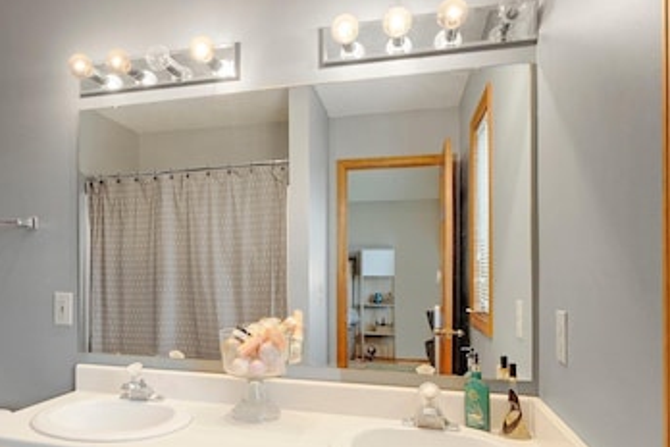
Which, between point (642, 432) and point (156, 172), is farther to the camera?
point (156, 172)

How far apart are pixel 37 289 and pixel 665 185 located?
195cm

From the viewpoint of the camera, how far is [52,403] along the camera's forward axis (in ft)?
5.15

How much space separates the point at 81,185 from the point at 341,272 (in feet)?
3.44

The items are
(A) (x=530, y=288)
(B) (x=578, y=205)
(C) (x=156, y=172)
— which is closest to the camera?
(B) (x=578, y=205)

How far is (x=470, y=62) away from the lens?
1738mm

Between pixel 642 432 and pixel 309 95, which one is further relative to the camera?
pixel 309 95

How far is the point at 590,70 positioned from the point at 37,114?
6.04ft

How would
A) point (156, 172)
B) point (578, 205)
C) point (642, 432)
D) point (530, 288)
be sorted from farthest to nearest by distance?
1. point (156, 172)
2. point (530, 288)
3. point (578, 205)
4. point (642, 432)

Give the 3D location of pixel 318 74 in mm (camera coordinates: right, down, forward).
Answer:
(-73, -486, 1813)

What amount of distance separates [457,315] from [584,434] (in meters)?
0.55

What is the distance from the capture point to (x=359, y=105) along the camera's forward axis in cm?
179

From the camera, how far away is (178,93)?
1.88 metres

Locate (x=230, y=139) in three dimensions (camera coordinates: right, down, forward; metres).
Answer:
(-0.39, -0.29, 1.86)

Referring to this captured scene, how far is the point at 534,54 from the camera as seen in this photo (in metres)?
1.71

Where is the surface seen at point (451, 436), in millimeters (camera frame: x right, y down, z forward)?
(310, 590, 1449)

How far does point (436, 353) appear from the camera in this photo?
1676 millimetres

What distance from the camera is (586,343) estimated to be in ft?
3.92

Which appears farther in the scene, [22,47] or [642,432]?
[22,47]

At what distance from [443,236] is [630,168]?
2.51ft

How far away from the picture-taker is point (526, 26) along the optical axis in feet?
5.64

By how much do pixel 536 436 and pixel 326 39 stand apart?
1.37 metres

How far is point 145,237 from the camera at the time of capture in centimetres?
188
